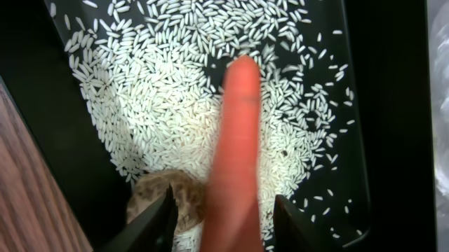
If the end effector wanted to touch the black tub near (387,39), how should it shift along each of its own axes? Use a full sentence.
The TCP reaches the black tub near (387,39) after a tool-frame translation of 3.7 inches to the right, 2.4 inches up and 2.7 inches forward.
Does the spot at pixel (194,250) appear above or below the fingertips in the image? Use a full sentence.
The spot at pixel (194,250) appears below the fingertips in the image.
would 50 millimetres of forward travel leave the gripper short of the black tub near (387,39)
Yes
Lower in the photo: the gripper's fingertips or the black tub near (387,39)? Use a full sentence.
The gripper's fingertips are lower in the photo.
